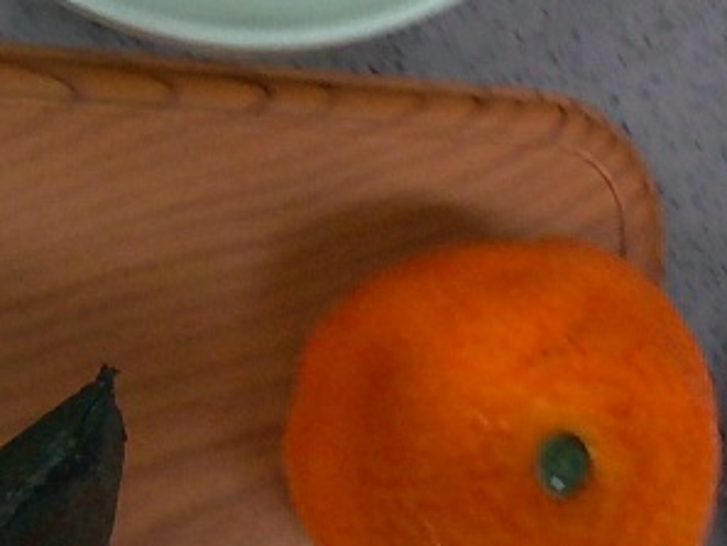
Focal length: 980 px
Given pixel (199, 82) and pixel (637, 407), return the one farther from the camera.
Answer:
Pixel (199, 82).
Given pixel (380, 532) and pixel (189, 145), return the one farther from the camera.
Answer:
Pixel (189, 145).
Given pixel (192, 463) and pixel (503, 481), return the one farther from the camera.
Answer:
Pixel (192, 463).
